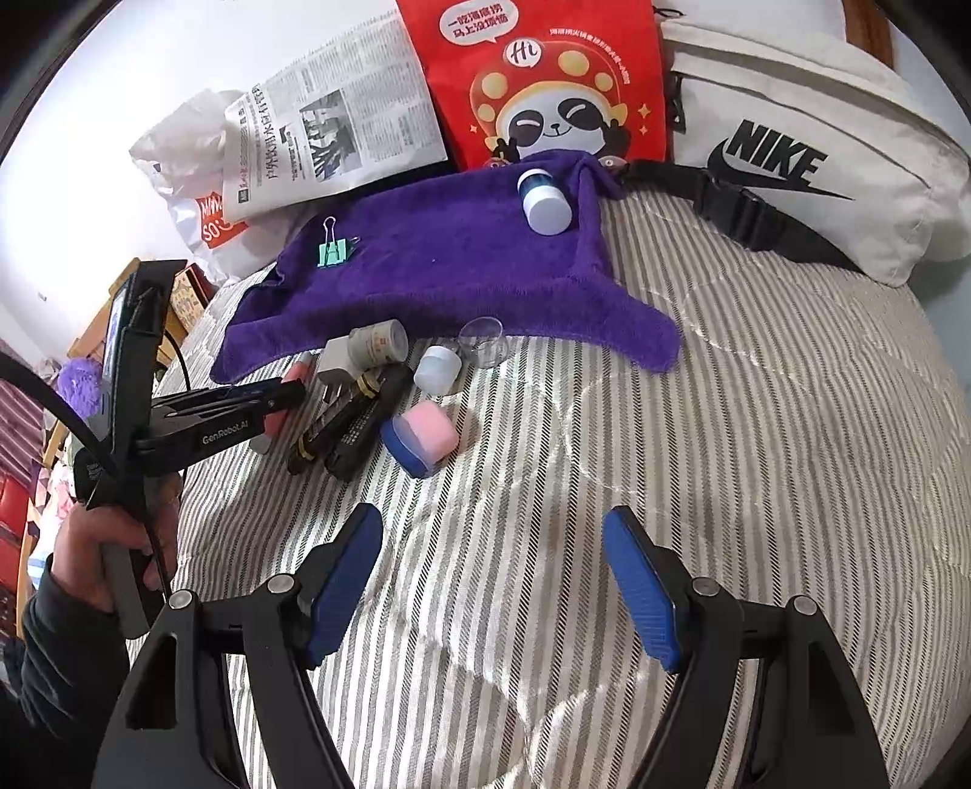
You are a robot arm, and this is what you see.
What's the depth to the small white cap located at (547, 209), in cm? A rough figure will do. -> 26 cm.
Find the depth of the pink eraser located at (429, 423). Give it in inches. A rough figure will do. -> 7 in.
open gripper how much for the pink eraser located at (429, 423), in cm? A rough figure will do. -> 2 cm.
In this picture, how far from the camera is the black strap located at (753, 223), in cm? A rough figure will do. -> 21 cm.
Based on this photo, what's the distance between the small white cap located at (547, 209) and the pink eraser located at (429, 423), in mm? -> 193 mm.
